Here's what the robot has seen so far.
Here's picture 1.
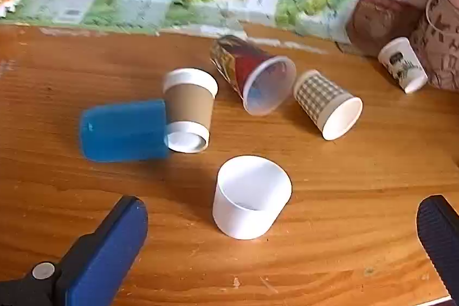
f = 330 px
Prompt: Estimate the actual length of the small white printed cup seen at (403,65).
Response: approximately 4.1 inches

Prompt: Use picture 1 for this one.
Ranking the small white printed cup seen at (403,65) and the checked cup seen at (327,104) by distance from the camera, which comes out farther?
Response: the small white printed cup

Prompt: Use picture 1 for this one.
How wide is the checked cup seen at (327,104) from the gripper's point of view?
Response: approximately 2.4 inches

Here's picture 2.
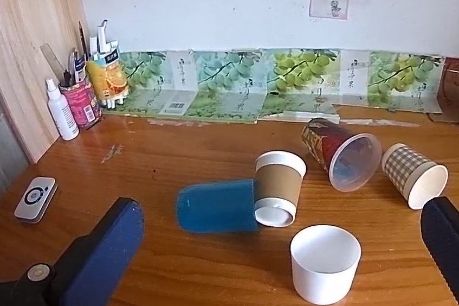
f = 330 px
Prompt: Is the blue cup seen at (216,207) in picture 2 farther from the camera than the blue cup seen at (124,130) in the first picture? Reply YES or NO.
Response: YES

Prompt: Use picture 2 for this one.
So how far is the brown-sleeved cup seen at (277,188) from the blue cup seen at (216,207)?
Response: approximately 3.1 inches

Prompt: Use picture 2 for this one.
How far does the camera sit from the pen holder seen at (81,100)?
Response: approximately 23.8 inches

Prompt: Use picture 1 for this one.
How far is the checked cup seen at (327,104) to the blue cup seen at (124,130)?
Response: approximately 10.1 inches

